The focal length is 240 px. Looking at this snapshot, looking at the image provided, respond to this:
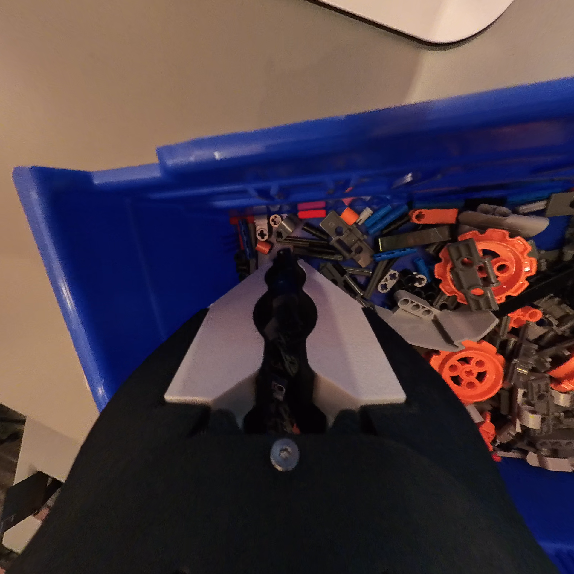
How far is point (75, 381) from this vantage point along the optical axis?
0.210 m

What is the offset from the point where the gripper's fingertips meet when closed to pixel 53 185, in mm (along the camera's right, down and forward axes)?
(-54, -8, -96)

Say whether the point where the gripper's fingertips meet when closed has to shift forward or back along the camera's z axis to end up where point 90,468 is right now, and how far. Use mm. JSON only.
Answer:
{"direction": "back", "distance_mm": 101}

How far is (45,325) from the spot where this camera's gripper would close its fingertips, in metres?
0.207

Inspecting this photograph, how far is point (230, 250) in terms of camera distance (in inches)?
5.71

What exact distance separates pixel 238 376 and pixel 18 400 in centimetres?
29.8

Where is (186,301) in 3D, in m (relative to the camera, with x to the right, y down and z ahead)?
(-0.044, 0.006, 0.105)

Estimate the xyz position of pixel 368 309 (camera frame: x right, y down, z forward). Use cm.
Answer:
(3.2, 0.9, 9.4)

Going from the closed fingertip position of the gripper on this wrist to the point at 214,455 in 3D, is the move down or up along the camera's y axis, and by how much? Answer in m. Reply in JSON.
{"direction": "down", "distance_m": 0.050}

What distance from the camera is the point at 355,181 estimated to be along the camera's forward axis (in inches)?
2.83

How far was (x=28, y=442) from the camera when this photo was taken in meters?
0.656

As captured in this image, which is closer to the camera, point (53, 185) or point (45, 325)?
point (53, 185)

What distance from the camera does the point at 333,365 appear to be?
72mm

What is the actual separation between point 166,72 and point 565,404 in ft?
0.953

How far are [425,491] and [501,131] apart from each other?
0.222ft

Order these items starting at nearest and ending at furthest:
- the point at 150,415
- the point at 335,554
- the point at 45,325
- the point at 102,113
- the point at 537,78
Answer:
the point at 335,554
the point at 150,415
the point at 537,78
the point at 102,113
the point at 45,325

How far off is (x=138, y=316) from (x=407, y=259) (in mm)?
139

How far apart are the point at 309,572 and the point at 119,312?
0.076 m

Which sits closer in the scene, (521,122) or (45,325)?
(521,122)

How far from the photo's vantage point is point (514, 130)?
0.146 ft

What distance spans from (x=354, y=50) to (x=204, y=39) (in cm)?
7.7

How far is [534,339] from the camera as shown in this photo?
5.67 inches

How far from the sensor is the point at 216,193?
0.254 feet

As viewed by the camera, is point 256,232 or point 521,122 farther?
point 256,232

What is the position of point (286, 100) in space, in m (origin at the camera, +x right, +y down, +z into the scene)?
(0.000, -0.100, 0.129)

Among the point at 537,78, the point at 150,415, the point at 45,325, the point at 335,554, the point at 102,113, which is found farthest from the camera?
the point at 45,325

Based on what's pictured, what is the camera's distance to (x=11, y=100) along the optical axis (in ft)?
0.480
